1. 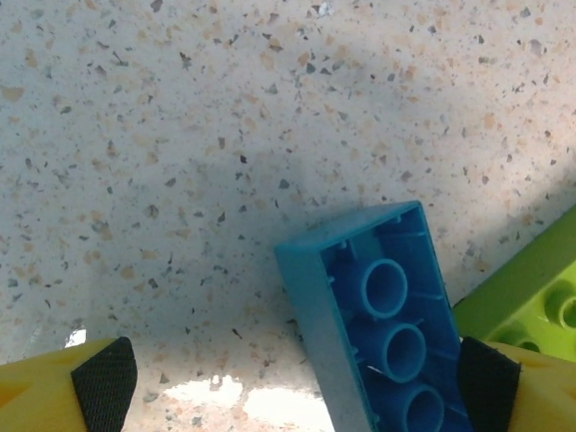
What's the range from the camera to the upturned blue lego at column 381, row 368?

In camera coordinates, the upturned blue lego at column 381, row 368 has a depth of 8.9 centimeters.

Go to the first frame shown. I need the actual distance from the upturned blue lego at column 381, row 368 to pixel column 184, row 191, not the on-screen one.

The distance of the upturned blue lego at column 381, row 368 from pixel column 184, row 191 is about 6.7 centimeters.

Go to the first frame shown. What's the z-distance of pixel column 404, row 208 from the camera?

The distance from the camera to pixel column 404, row 208 is 8.8 centimeters.

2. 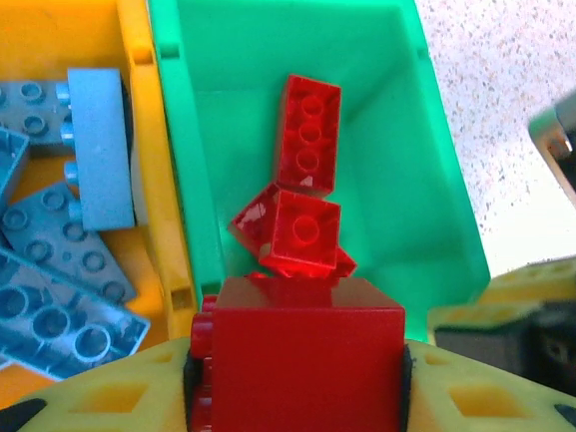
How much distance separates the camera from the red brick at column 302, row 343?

The camera sees the red brick at column 302, row 343 at a depth of 7.6 centimeters.

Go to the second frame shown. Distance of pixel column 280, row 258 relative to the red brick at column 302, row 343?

The red brick at column 302, row 343 and pixel column 280, row 258 are 9.4 centimeters apart.

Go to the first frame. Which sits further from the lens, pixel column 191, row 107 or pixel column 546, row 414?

Comparing pixel column 191, row 107 and pixel column 546, row 414, the more distant object is pixel column 191, row 107.

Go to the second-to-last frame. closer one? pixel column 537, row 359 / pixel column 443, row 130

Between pixel column 443, row 130 and pixel column 537, row 359, the nearer to the camera turns out to be pixel column 537, row 359.

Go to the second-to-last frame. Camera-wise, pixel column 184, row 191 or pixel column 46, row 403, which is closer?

Between pixel column 184, row 191 and pixel column 46, row 403, the one closer to the camera is pixel column 46, row 403.

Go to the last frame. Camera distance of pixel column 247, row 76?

Seen from the camera, pixel column 247, row 76 lies at a depth of 21.7 centimeters.

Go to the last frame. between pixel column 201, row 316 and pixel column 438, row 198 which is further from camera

Of pixel column 201, row 316 and pixel column 438, row 198, the one farther from the camera is pixel column 438, row 198.

